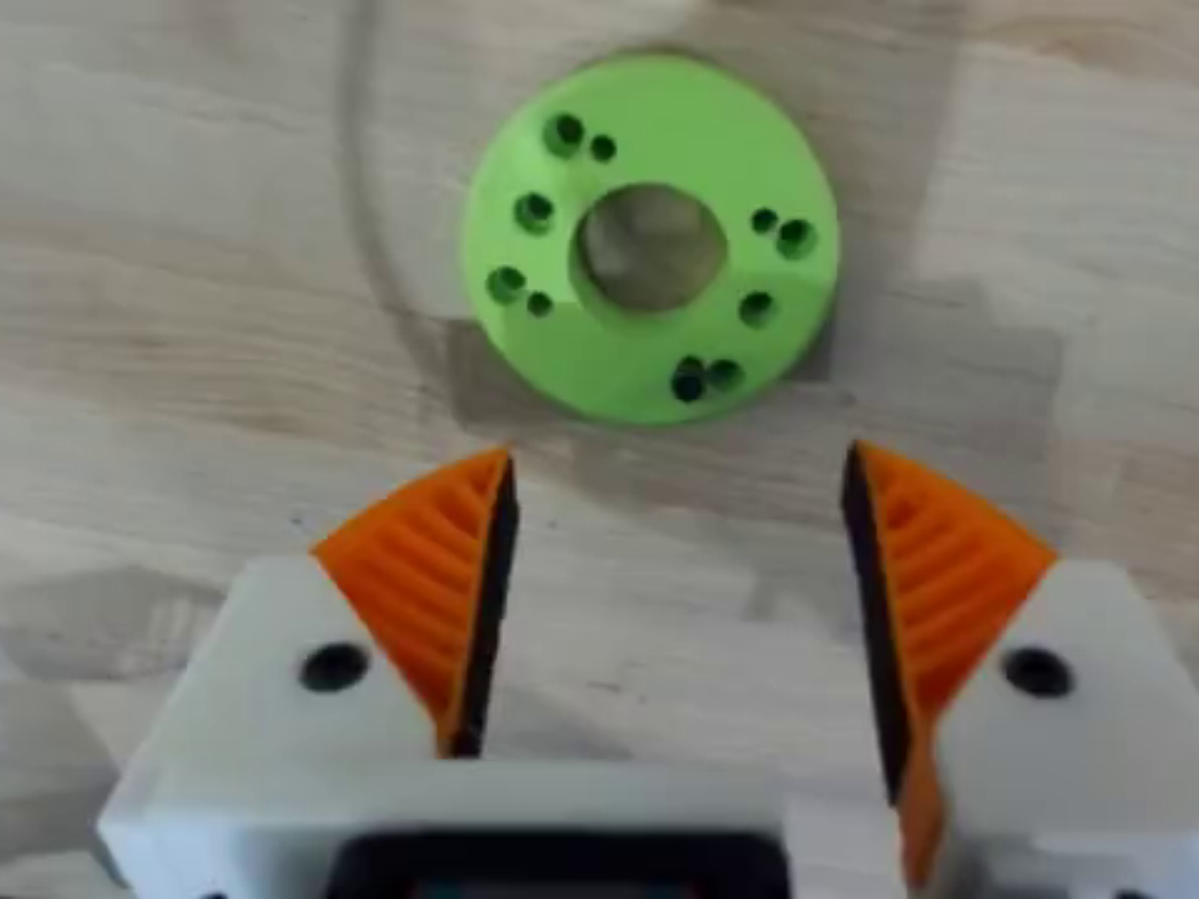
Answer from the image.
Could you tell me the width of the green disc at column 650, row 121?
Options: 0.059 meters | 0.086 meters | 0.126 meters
0.086 meters

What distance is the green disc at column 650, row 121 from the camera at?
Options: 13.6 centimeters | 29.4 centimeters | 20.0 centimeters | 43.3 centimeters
20.0 centimeters

